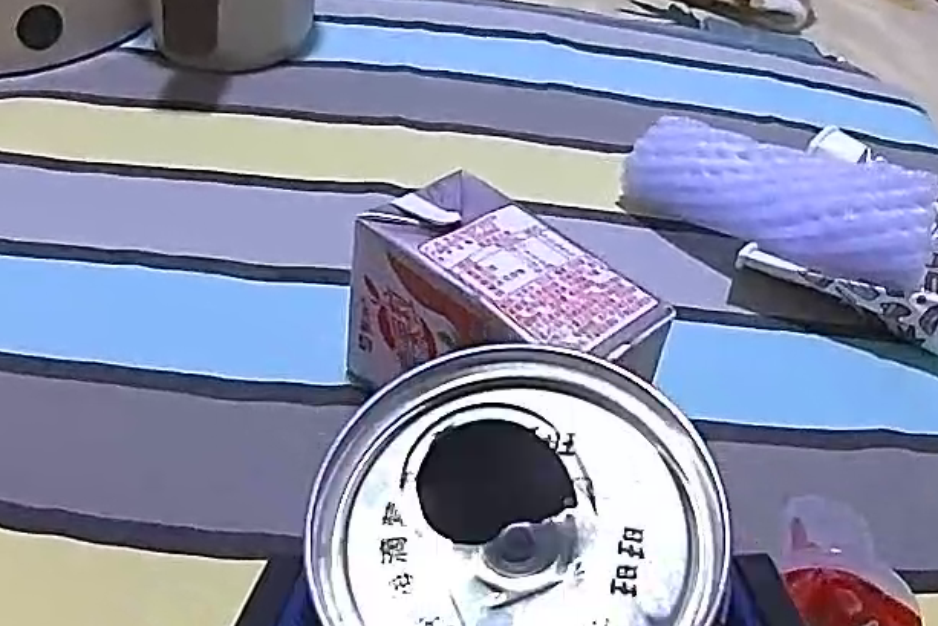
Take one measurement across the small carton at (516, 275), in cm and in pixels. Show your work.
Actual size ~ 6.4 cm
Endpoints: (351, 280), (619, 272)
Size in the image = sqrt((619 - 351)**2 + (280 - 272)**2) = 268 px
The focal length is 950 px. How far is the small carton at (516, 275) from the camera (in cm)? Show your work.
Distance from the camera = focal length * actual size / size in the image = 950 * 6.4 / 268 = 22.7 cm
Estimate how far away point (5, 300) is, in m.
0.249
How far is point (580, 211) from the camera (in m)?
0.335
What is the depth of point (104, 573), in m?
0.190
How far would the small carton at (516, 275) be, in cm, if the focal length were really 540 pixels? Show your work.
Distance from the camera = focal length * actual size / size in the image = 540 * 6.4 / 268 = 12.9 cm
